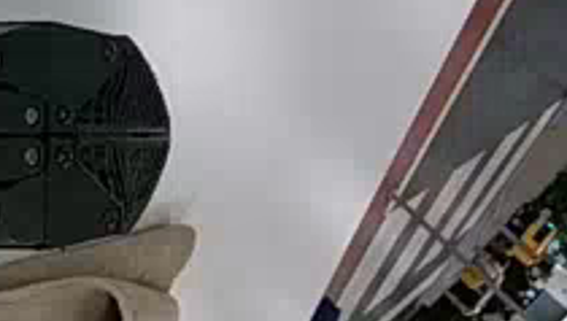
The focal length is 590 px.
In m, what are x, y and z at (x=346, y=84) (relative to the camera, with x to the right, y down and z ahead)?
(0.057, -0.066, 0.507)

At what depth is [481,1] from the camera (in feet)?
9.358

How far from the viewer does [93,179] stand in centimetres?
17.5

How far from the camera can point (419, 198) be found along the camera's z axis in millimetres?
4337

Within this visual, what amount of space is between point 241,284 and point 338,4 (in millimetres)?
358

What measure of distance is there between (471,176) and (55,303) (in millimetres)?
5057

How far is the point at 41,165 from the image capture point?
6.25 inches

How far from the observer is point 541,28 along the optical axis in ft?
12.121

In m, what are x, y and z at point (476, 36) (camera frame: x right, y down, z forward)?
(1.028, -0.660, 2.977)

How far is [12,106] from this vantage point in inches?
5.74

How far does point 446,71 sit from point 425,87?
8.659 ft

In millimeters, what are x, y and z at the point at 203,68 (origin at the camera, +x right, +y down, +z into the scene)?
(-47, -56, 364)

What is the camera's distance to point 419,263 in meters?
6.159

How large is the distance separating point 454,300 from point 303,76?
9.024m

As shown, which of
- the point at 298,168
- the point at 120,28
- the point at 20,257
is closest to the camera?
the point at 120,28

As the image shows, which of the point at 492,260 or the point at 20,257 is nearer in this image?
the point at 20,257

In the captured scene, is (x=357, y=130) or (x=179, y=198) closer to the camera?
(x=179, y=198)

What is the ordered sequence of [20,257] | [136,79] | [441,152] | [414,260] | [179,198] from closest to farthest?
[136,79] → [20,257] → [179,198] → [441,152] → [414,260]

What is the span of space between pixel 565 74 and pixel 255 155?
5.414m

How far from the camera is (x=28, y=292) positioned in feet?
1.177

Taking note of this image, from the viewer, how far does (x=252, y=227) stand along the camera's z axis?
0.576 meters

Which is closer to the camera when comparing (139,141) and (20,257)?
(139,141)

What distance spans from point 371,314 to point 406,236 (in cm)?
153.6
